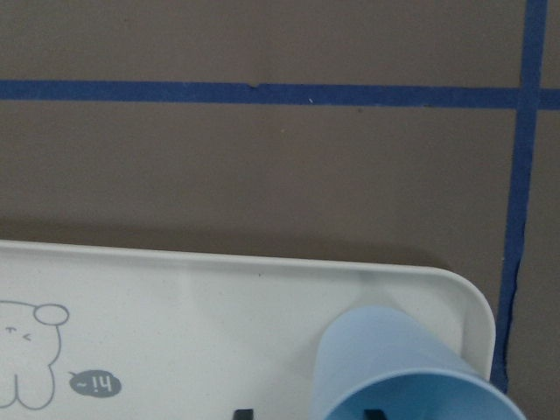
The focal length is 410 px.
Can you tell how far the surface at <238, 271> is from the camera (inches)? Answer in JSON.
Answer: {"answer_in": 8.2}
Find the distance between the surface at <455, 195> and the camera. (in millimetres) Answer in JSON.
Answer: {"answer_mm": 203}
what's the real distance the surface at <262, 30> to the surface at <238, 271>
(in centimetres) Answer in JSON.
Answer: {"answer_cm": 12.0}
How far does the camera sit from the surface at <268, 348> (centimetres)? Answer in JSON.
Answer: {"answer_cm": 21.4}
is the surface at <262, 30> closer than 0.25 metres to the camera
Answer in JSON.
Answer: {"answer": true}
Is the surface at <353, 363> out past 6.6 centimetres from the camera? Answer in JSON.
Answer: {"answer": true}
